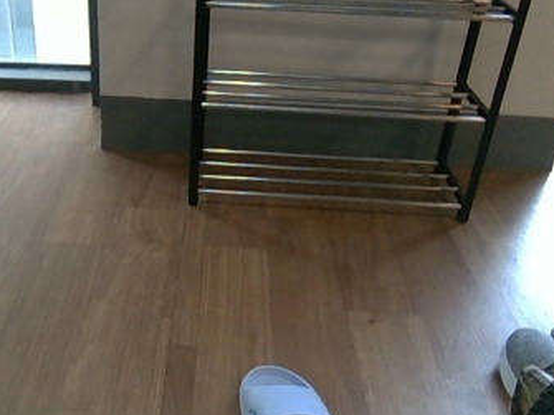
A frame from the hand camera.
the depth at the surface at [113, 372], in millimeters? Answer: 789
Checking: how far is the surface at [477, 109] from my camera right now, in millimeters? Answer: 1390
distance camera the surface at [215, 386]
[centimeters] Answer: 79.2
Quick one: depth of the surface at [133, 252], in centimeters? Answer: 103.5
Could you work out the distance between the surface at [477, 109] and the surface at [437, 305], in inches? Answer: 21.5
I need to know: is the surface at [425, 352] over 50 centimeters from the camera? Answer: yep
